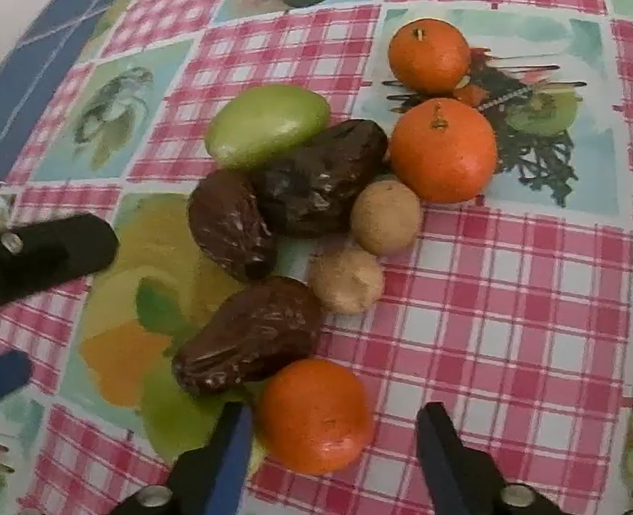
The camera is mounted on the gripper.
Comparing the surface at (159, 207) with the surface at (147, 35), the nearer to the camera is the surface at (159, 207).
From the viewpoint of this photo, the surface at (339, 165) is 5.9 inches away.
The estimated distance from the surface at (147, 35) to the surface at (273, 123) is 8.4 inches.
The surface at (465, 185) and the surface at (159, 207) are 5.8 inches apart.
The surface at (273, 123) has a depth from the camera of 6.5 inches.
